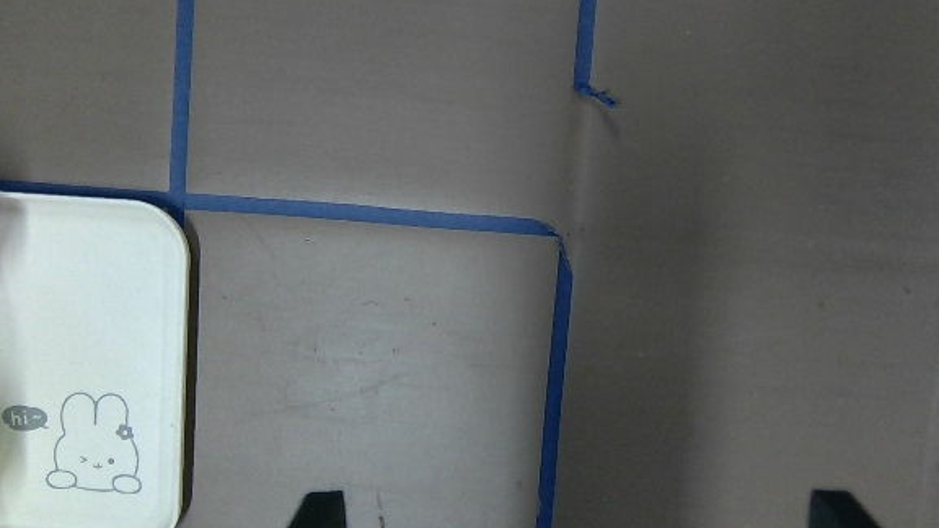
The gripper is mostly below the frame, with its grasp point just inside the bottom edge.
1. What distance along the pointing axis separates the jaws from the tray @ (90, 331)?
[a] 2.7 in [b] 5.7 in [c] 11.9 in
[c] 11.9 in
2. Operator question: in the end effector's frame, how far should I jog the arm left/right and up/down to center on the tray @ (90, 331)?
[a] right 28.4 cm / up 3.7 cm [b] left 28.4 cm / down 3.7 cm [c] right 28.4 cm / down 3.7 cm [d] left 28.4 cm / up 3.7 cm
[b] left 28.4 cm / down 3.7 cm
